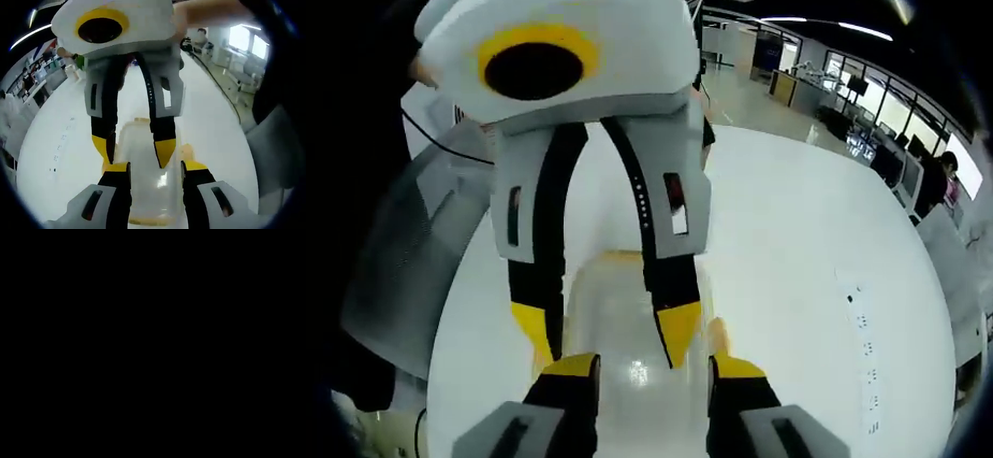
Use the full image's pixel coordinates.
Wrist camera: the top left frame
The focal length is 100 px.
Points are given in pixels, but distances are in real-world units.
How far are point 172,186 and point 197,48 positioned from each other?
123.94 inches

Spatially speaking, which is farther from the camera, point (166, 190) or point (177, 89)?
point (166, 190)

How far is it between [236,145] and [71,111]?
2.000ft

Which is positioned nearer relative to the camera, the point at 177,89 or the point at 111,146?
the point at 177,89

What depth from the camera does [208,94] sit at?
360 millimetres

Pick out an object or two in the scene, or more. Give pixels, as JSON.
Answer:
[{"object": "white table", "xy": [62, 143]}, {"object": "clear plastic food container", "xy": [146, 176]}]

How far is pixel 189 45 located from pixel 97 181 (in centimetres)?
296.5

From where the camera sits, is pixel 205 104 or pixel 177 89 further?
pixel 205 104

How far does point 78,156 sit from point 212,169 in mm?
342

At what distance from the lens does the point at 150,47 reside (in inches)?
2.55

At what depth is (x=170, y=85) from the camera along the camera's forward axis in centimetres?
8.4

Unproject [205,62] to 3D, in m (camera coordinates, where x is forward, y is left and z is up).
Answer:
(2.834, -1.705, 1.796)

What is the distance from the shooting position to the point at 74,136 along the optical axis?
244mm

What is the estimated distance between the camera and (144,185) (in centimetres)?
16.6

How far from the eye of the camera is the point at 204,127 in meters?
0.26

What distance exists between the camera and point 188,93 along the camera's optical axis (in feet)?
1.19

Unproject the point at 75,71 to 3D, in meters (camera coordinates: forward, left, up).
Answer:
(0.501, 0.577, 0.310)

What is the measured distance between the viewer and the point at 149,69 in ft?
0.26
